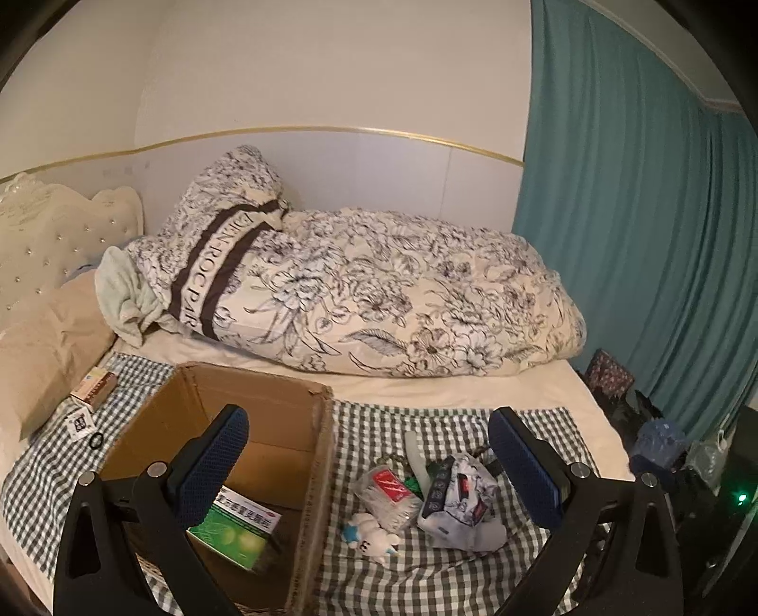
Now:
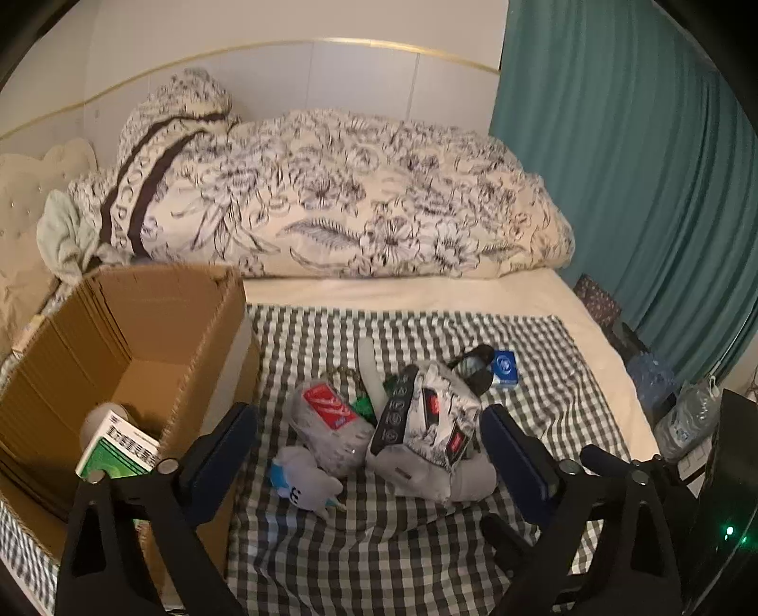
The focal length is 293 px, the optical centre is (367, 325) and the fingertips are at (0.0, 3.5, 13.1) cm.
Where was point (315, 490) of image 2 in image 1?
[381, 543]
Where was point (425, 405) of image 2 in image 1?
[459, 485]
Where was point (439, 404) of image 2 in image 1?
[469, 484]
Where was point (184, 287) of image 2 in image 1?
[280, 392]
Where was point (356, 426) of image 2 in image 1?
[410, 499]
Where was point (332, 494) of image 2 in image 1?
[391, 546]
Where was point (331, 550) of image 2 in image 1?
[387, 584]
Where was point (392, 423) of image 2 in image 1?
[436, 498]
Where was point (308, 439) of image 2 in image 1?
[371, 507]
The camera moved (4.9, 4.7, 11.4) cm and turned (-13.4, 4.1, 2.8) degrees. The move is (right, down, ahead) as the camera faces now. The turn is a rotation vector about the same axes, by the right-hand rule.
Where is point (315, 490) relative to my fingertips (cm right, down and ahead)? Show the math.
In image 1: (381, 543)
Lens distortion: too large to triangulate
Depth by eye ≈ 21.7 cm
Right of the camera ≈ -4.3 cm
Down from the camera ≈ 14.0 cm
From the fingertips = (right, down, depth) − fingertips = (-4.3, 14.0, 21.7) − (0.0, 3.5, 13.1) = (-4.3, 10.5, 8.6) cm
If I closed now, would that point be between the fingertips? no
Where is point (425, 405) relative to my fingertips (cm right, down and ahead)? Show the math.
In image 1: (459, 485)
Lens distortion: too large to triangulate
Depth by eye ≈ 24.8 cm
Right of the camera ≈ 5.2 cm
Down from the camera ≈ 7.0 cm
From the fingertips = (right, down, depth) − fingertips = (5.2, 7.0, 24.8) − (0.0, 3.5, 13.1) = (5.2, 3.5, 11.7) cm
If I closed now, would that point be between the fingertips? no
